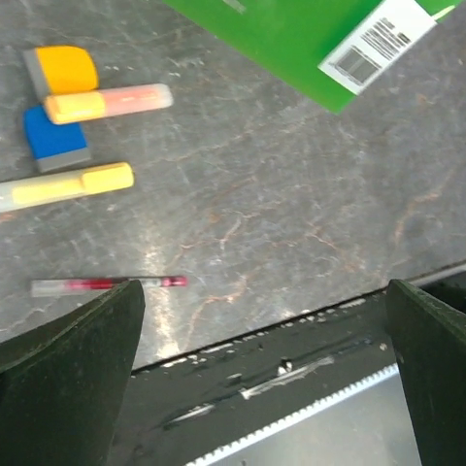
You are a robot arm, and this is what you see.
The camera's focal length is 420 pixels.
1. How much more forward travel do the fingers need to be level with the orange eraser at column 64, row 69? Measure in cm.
Around 25.1 cm forward.
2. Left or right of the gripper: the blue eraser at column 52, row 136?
left
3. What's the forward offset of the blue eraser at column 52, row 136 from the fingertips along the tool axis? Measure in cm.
20.5 cm more.
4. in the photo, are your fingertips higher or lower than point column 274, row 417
The fingertips are higher in the photo.
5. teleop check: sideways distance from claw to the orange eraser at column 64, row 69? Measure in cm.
I'd say 16.9 cm to the left.
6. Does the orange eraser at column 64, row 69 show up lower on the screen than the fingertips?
No.
